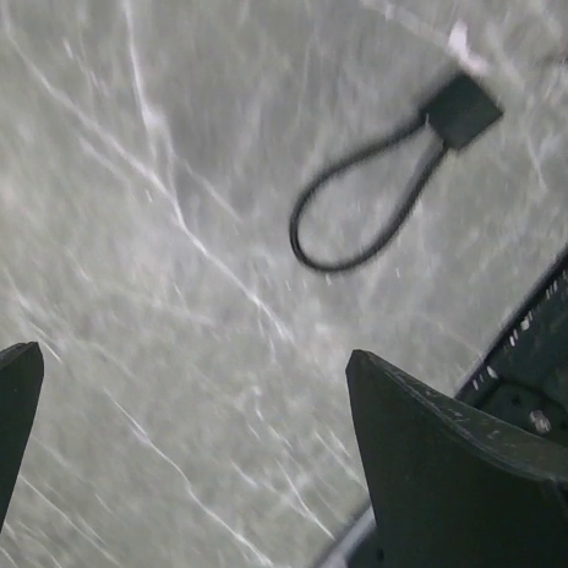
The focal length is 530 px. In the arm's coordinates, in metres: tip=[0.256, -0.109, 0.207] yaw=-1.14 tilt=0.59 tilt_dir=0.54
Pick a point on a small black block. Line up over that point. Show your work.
Small black block: pixel (460, 110)
Going straight down, the gripper lands at: (230, 232)
Error right in the picture ≈ 0.125 m
Error up in the picture ≈ 0.075 m
Picture right, in the arm's axes = (cos(yaw), sin(yaw)) = (cos(-1.14), sin(-1.14)) = (0.418, -0.909)
Picture up, in the arm's axes = (-sin(yaw), cos(yaw)) = (0.909, 0.418)
Move = error right * picture right + error up * picture up = 0.125 * (0.418, -0.909) + 0.075 * (0.909, 0.418) = (0.120, -0.082) m
New position = tip + move = (0.256, -0.109) + (0.120, -0.082) = (0.376, -0.191) m
Distance to move = sqrt(0.120^2 + (-0.082)^2) = 0.145 m
Lined up before moving (within 0.02 m)? 0.145 >= 0.02, so no
